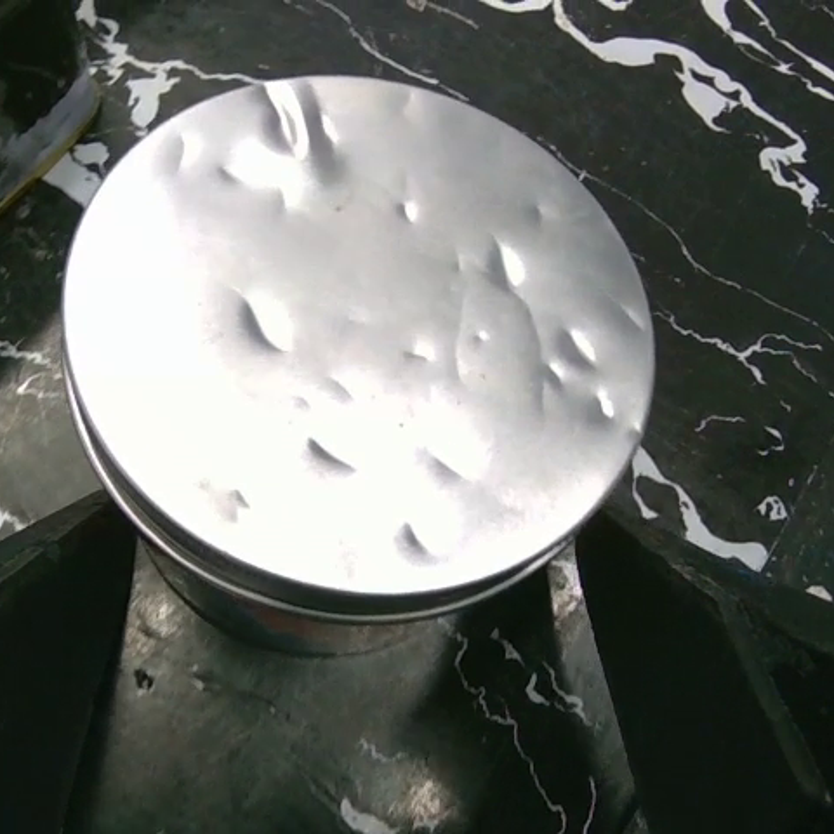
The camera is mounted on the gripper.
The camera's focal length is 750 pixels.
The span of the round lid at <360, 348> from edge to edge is 8 cm.
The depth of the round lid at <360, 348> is 10 cm.
